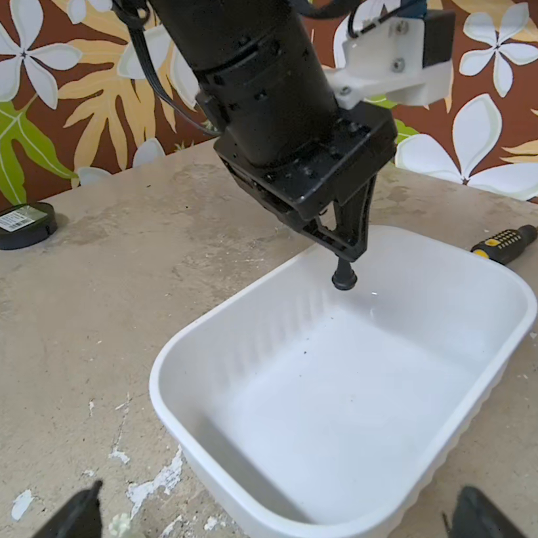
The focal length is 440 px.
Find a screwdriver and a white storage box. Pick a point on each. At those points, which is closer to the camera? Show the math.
Screwdriver: pixel (506, 244), depth ≈ 42.3 cm
White storage box: pixel (317, 392), depth ≈ 32.4 cm
Depths: 32.4 < 42.3
Closer to the camera: white storage box
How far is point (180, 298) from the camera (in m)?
0.434
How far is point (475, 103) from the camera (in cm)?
58.5
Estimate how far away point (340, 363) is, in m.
0.345
